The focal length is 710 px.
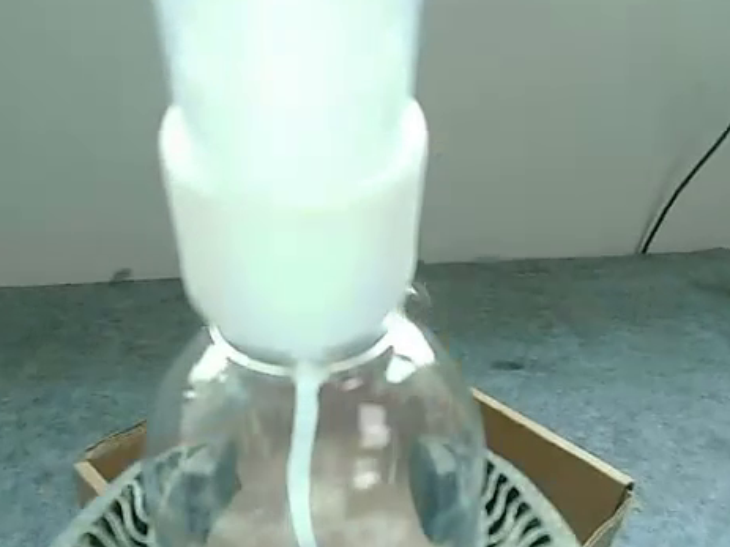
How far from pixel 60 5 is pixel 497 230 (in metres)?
0.313

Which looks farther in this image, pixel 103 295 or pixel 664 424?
pixel 103 295

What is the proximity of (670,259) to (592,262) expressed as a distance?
6.8cm

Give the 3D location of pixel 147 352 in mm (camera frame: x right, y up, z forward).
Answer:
(-123, -44, 396)

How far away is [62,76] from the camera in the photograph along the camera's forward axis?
0.398m

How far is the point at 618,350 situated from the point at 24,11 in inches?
15.26

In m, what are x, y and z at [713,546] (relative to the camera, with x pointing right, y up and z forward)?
(0.148, -0.116, 0.302)

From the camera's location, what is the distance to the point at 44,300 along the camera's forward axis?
0.436 metres

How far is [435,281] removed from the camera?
500mm

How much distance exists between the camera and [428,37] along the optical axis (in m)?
0.439

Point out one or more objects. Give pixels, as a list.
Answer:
- topped bottle [309,481]

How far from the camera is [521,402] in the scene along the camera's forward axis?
1.260ft

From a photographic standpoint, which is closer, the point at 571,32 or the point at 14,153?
the point at 14,153

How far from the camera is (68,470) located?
0.311m

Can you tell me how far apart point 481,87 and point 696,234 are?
0.754 feet

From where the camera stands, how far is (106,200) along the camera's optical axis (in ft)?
1.434

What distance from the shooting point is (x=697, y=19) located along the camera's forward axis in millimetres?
477

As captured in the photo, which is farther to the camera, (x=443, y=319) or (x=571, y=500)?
(x=443, y=319)
